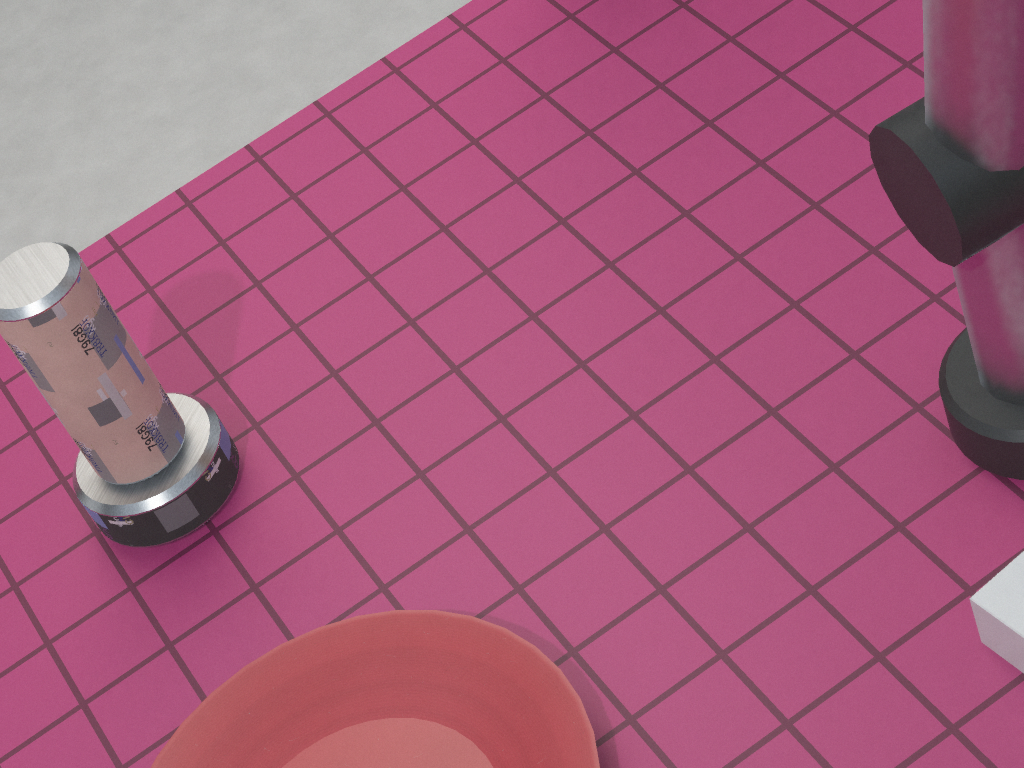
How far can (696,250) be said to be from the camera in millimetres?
1204

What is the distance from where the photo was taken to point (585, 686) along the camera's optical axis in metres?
1.031

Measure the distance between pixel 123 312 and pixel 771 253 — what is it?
1.290 feet

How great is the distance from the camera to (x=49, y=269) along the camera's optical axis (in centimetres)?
108.7

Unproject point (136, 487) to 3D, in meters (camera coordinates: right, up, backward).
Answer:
(-0.196, -0.054, -1.164)

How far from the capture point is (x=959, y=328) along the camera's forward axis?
1107 millimetres

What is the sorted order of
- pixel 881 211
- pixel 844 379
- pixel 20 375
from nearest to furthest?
pixel 844 379
pixel 881 211
pixel 20 375

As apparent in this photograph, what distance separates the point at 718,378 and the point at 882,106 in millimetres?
206

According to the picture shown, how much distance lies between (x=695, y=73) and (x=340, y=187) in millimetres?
222

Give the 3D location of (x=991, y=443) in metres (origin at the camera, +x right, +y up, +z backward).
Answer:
(0.218, -0.027, -1.017)

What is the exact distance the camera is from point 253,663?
107.4 cm

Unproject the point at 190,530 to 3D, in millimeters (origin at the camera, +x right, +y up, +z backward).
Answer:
(-169, -77, -1173)

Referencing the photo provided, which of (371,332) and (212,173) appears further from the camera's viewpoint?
(212,173)

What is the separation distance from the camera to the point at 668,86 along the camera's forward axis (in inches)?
51.39

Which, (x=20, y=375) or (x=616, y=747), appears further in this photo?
(x=20, y=375)

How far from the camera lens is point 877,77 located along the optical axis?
1.253 m

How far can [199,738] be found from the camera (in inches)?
41.65

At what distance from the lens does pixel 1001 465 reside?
102.6 cm

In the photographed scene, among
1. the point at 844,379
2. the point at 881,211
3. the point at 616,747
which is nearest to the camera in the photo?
the point at 616,747

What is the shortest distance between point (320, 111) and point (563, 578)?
1.433 feet

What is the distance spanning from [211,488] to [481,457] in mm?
144

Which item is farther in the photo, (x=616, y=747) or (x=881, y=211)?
(x=881, y=211)
